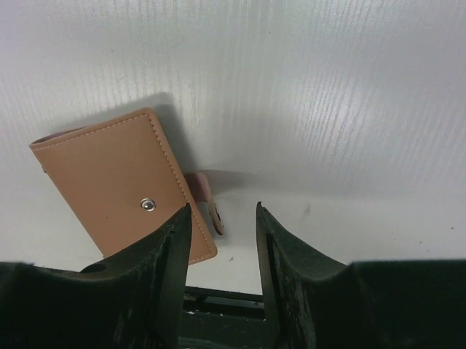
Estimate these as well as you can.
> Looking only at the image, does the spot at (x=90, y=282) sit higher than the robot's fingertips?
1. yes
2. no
2
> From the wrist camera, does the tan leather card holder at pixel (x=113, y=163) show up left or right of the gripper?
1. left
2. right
1
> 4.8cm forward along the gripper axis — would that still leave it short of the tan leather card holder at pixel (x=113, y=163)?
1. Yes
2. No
2
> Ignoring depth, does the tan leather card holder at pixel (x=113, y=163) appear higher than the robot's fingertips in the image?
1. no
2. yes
2
